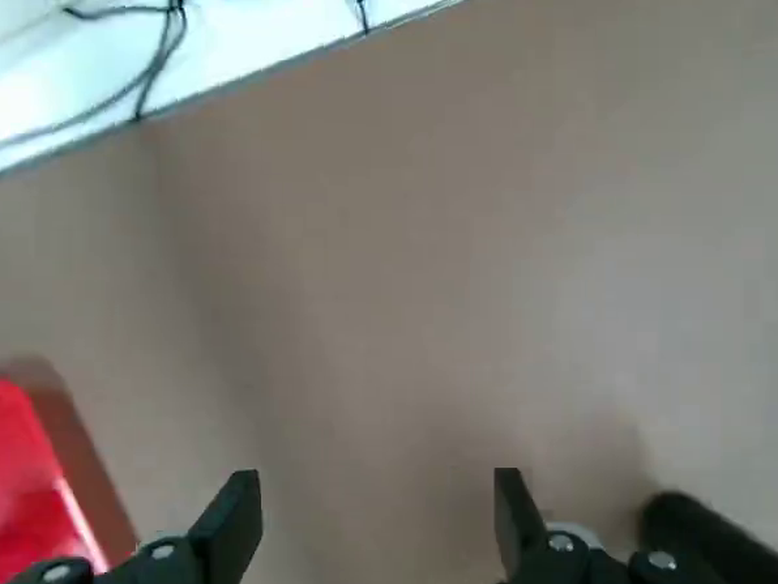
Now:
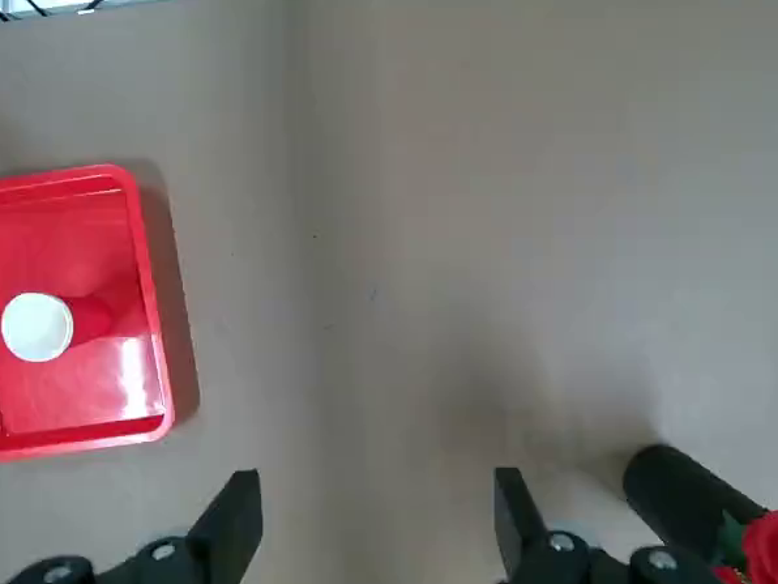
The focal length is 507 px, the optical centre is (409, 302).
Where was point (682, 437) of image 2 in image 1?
[682, 475]
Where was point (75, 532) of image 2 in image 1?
out of view
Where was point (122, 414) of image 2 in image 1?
out of view
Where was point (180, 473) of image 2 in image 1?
out of view
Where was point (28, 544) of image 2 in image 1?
out of view
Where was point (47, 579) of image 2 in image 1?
on the gripper
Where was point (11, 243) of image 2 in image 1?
out of view
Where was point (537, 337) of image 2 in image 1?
[508, 421]
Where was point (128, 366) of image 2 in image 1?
out of view
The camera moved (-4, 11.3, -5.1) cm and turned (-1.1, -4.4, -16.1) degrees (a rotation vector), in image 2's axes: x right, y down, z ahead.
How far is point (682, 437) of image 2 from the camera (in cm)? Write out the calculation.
In image 1: (682, 475)
Lens distortion: small
Corrected for the turn = (682, 475) rotated by (1.1, 4.4, 16.1) degrees = (671, 548)
Shift in y = 548 − 437 = 111 px
Pixels from centre = 548 − 302 = 246 px
Depth = (focal length × move down − pixels from centre × move ahead) ÷ shift = (507 × 11.3 − 246 × (-5.1)) ÷ 111 = (5729.1 − (-1254.6)) ÷ 111 = 6983.7 ÷ 111 = 62.9 cm
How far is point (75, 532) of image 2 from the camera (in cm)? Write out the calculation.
In image 1: out of view, so can't triangulate
Depth ≈ 64.1 cm
